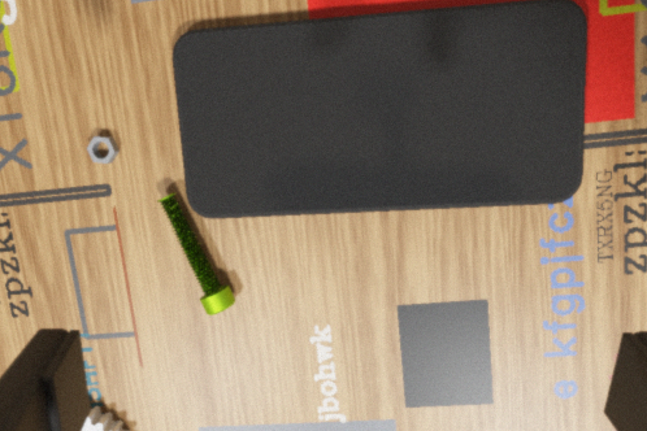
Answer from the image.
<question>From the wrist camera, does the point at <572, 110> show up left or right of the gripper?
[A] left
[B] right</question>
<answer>[B] right</answer>
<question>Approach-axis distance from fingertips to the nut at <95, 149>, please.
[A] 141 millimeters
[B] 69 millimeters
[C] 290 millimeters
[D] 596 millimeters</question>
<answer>[A] 141 millimeters</answer>
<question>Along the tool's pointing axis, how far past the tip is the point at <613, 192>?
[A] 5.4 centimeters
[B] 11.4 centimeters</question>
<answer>[B] 11.4 centimeters</answer>
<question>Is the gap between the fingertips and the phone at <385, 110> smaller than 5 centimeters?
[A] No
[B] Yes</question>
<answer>[A] No</answer>
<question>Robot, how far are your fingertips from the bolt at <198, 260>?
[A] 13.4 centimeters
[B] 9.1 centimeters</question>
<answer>[A] 13.4 centimeters</answer>
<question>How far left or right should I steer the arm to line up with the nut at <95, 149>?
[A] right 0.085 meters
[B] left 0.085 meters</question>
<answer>[B] left 0.085 meters</answer>
